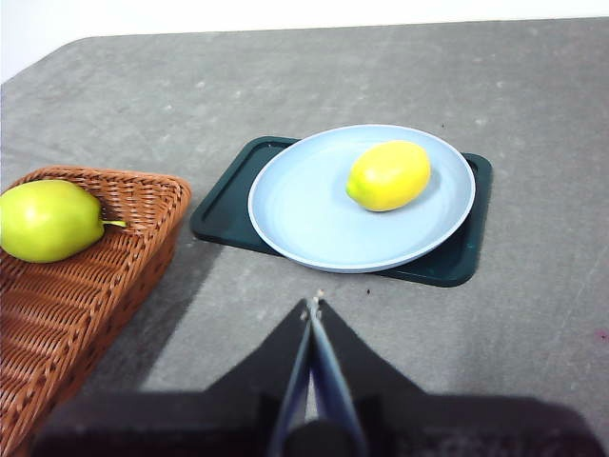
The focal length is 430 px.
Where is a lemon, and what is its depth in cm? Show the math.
Location: (389, 175)
Edge pixels: (348, 175), (430, 175)
Apparent size = 430 - 348 = 82 px
Actual size: about 6.9 cm
Depth = focal length * actual size / apparent size = 430 * 6.9 / 82 = 36.2 cm
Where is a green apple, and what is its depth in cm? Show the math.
Location: (49, 219)
Edge pixels: (63, 180), (63, 259)
Apparent size = 259 - 180 = 79 px
Actual size: about 7.0 cm
Depth = focal length * actual size / apparent size = 430 * 7.0 / 79 = 38.1 cm
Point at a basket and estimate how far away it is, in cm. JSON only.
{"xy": [57, 313], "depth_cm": 35.9}
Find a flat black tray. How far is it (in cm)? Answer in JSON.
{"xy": [221, 205], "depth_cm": 43.7}
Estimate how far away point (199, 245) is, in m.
0.407
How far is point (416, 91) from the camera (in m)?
0.540
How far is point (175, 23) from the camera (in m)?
0.834
